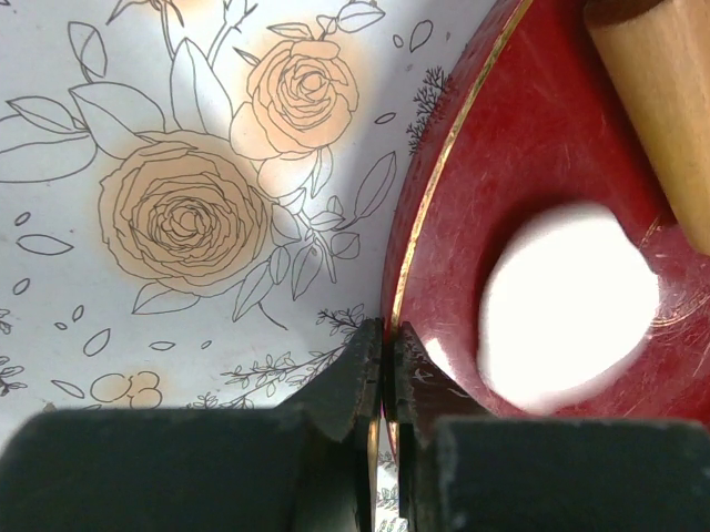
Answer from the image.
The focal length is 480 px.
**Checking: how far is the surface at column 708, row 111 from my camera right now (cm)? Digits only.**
12.5

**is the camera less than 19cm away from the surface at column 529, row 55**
yes

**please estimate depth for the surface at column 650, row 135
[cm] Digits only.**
13.8

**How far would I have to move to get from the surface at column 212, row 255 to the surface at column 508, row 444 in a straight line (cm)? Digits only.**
10.6

